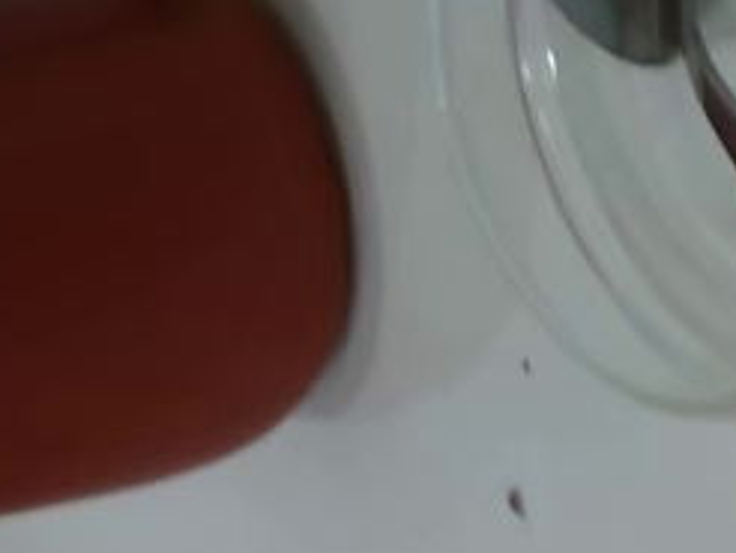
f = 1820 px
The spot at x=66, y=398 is 6 cm above the table.
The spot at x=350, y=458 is 0 cm above the table.
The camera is 14 cm above the table.
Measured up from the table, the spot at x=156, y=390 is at 4 cm.
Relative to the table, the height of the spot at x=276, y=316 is 2 cm.
